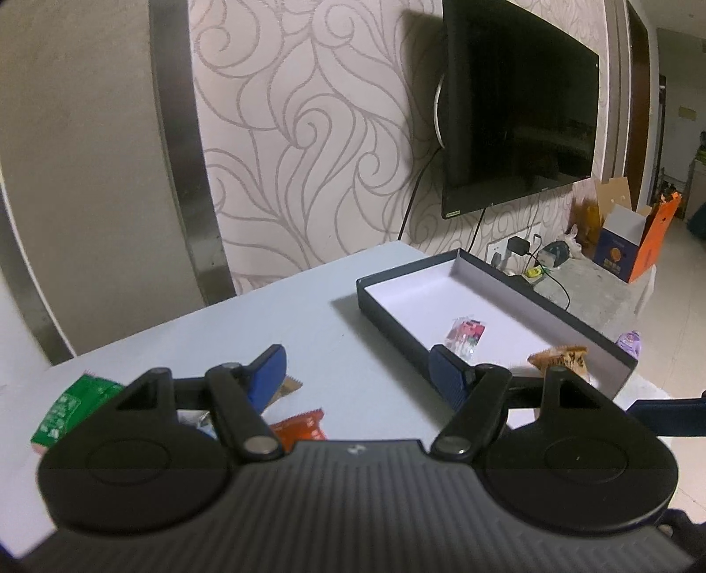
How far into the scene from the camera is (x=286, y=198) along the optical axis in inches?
22.54

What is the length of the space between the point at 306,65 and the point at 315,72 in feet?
0.073

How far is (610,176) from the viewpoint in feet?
4.306

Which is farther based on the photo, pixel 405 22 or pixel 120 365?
pixel 405 22

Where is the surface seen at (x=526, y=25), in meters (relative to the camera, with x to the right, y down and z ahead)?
(0.441, -0.658, 0.543)

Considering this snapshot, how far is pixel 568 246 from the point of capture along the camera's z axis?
1.191 m

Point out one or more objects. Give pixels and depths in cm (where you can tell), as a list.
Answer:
- green packet (70, 408)
- counter (273, 317): 41.8 cm

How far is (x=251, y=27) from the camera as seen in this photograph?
0.387 meters

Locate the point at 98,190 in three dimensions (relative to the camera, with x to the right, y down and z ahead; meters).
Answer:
(-0.365, -0.132, 0.349)

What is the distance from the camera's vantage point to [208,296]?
51.0cm

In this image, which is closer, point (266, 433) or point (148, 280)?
point (266, 433)

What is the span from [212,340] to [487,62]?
0.741 metres

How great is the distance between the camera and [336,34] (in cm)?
46.2

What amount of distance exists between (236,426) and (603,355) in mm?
369

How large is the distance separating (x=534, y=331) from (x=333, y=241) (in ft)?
1.425

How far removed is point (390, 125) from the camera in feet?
1.997

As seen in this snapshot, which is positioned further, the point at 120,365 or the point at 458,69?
the point at 458,69

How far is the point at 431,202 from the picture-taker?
754mm
